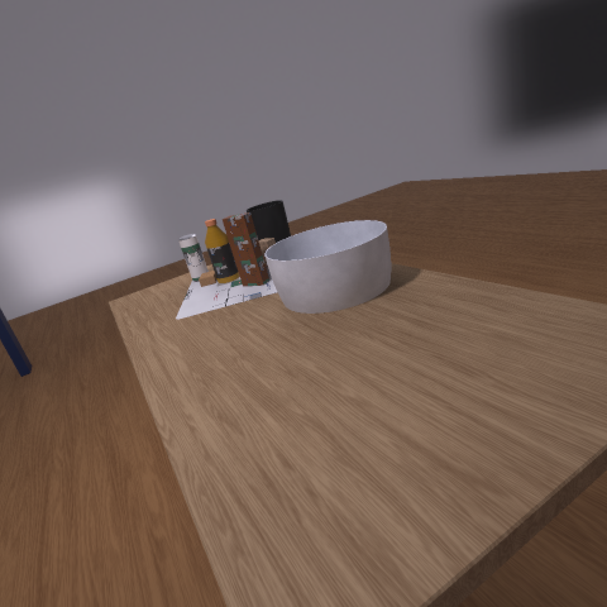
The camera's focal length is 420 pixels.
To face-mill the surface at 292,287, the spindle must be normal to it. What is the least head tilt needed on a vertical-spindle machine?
85°
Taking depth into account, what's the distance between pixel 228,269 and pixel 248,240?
0.16 meters
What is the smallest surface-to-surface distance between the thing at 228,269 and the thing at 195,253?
0.06 meters
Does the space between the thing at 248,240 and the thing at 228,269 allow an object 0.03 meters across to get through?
Yes
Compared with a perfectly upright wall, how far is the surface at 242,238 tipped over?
1°
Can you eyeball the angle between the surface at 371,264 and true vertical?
3°
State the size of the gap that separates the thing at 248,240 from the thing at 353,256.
0.10 meters
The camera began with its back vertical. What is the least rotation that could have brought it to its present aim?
21°
